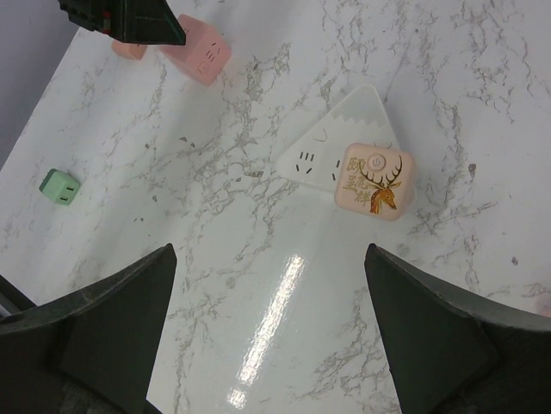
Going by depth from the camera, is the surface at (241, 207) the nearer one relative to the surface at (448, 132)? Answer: no
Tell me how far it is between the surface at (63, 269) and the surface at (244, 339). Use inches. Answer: 12.0 in
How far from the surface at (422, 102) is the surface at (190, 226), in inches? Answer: 12.3 in
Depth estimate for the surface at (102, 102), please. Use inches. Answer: 21.6 in
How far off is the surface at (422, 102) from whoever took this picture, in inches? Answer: 14.6 in
